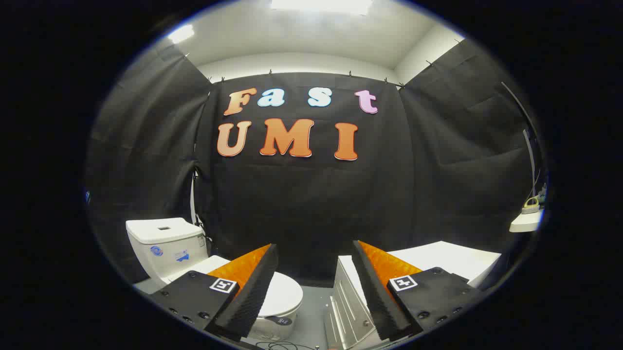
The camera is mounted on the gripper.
**What depth would a depth sensor at the camera report for the toilet at <202, 266>, in millimeters?**
About 450 millimetres.

**Depth of the white cabinet at <438, 260> from the viewer, in millimeters?**
Maybe 378 millimetres.

**Distance from pixel <312, 171> to the toilet at <202, 266>, in millimeters?**
Straight line: 949 millimetres.

